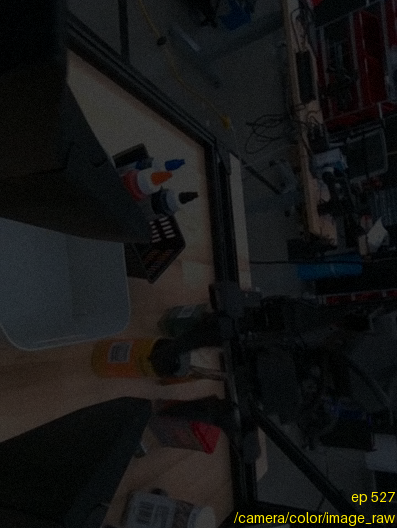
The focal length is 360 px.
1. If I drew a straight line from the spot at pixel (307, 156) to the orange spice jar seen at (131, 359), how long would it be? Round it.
roughly 182 centimeters
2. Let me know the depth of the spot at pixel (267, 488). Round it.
It's about 265 centimeters away.
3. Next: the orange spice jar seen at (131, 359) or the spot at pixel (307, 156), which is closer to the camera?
That would be the orange spice jar seen at (131, 359).
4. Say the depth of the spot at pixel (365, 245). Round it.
About 343 centimeters from the camera.
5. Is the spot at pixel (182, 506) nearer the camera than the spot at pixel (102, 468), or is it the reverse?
The spot at pixel (102, 468).
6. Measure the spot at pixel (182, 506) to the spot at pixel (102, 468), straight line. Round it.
Approximately 40 centimeters.
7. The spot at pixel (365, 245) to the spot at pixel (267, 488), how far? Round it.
Straight line: 234 centimeters.
